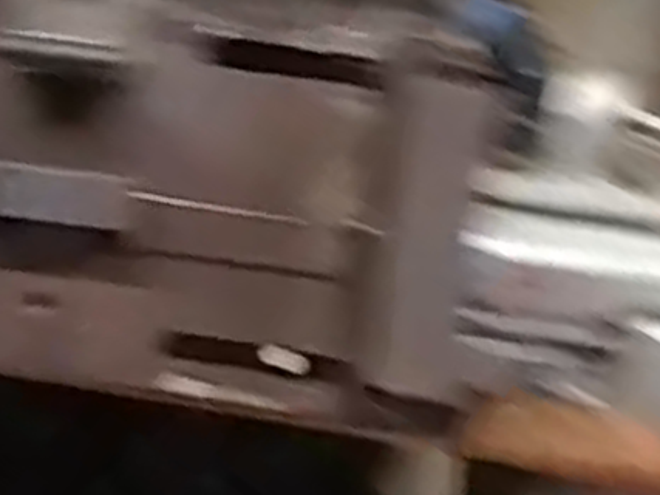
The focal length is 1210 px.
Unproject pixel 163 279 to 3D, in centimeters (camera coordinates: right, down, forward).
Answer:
(-4.8, 0.9, 34.4)

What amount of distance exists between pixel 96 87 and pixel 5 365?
0.275 ft

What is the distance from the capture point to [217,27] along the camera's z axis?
340mm

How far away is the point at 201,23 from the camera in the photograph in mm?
339

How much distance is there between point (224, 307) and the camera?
0.34 m

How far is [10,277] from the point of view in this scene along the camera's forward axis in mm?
339

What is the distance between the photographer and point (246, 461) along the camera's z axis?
524mm

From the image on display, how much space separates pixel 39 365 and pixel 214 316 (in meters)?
0.05

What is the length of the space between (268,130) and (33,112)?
0.226 feet

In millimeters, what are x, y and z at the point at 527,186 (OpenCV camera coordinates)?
(45, -15, 291)

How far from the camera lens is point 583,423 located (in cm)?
37.5

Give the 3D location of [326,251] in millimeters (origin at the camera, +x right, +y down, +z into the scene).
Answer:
(-2, 1, 342)

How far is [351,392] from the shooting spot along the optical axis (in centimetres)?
35.0

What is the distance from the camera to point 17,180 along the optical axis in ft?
1.02

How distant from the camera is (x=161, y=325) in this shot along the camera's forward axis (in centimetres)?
34.5
